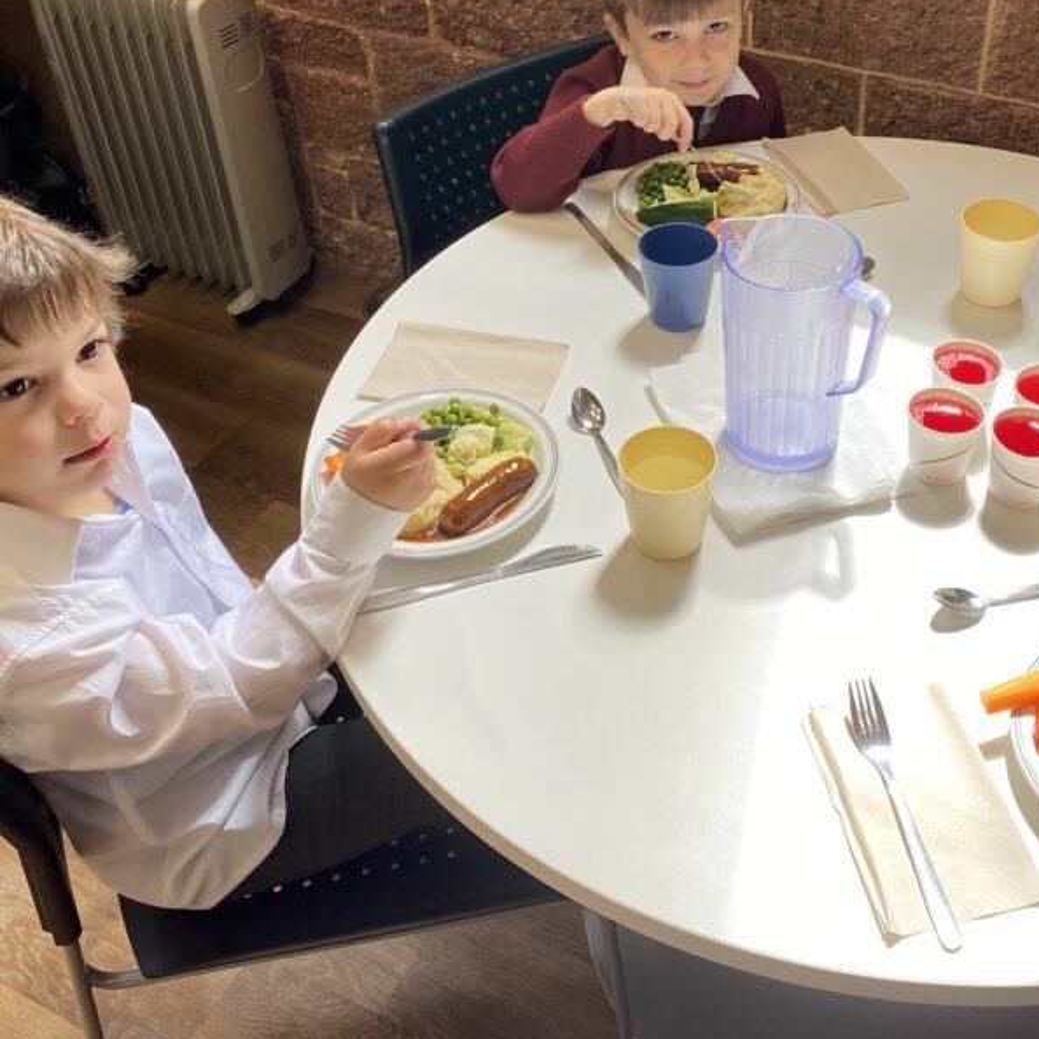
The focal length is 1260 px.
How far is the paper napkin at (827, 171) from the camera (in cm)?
168.3
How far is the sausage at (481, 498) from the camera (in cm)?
116.3
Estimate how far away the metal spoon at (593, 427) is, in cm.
128.2
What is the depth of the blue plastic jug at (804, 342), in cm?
122.0
